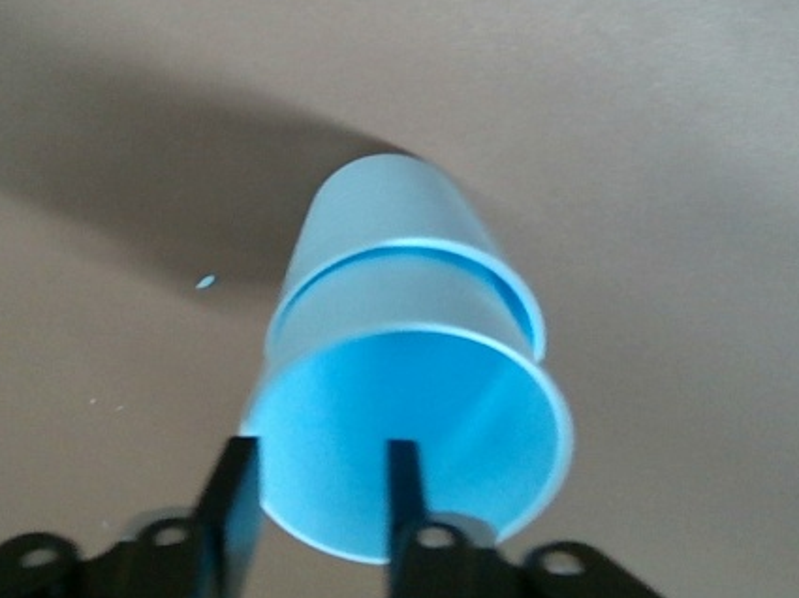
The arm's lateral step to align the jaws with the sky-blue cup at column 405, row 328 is 0.018 metres to the right.
